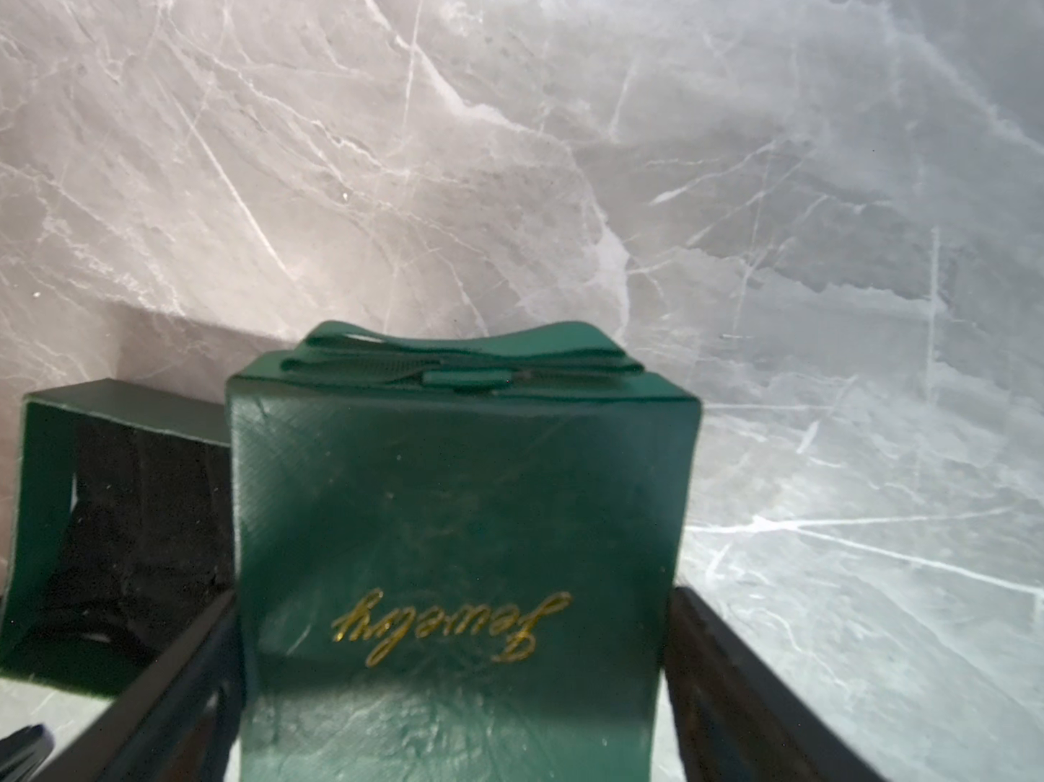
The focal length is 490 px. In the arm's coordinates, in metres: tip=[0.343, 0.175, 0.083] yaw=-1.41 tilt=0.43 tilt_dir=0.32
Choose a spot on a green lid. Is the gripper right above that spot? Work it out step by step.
Green lid: at (455, 500)
Spot straight below the gripper: (460, 615)
Error right in the picture ≈ 0.000 m
Error up in the picture ≈ 0.023 m
Picture right, in the arm's axes = (cos(yaw), sin(yaw)) = (cos(-1.41), sin(-1.41)) = (0.160, -0.987)
Picture up, in the arm's axes = (-sin(yaw), cos(yaw)) = (0.987, 0.160)
Move = error right · picture right + error up · picture up = 0.000 · (0.160, -0.987) + 0.023 · (0.987, 0.160) = (0.023, 0.004) m
Target = tip + move = (0.343, 0.175) + (0.023, 0.004) = (0.366, 0.179) m
Distance to move = √(0.023² + 0.004²) = 0.023 m
Lined up (within 0.02 m)? 0.023 ≥ 0.02, so no
